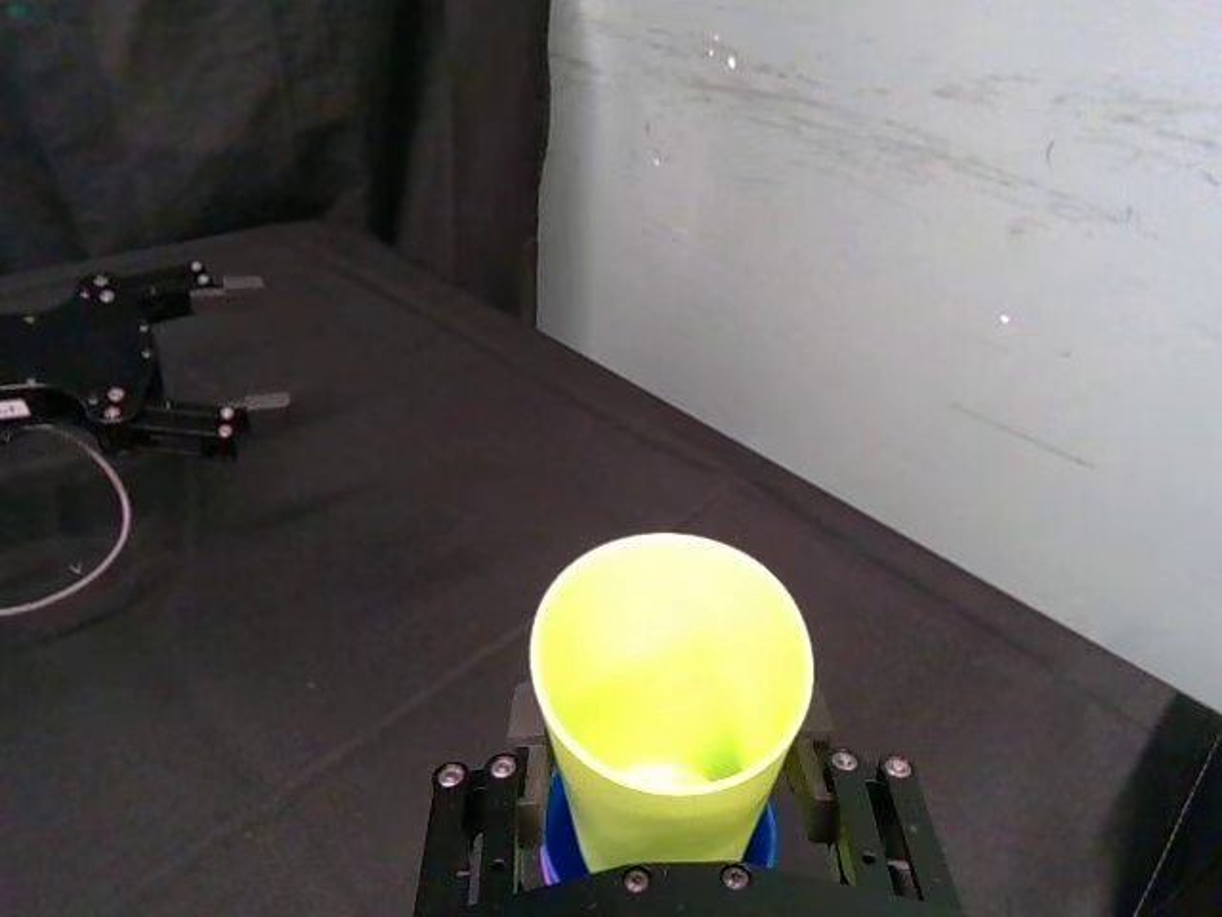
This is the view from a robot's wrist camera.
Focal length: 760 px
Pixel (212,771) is 0 cm above the tabletop.
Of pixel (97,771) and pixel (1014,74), pixel (1014,74) is higher.
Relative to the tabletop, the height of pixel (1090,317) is 7 cm.
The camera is 29 cm above the tabletop.
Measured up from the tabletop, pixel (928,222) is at 9 cm.
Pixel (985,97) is 19 cm above the tabletop.
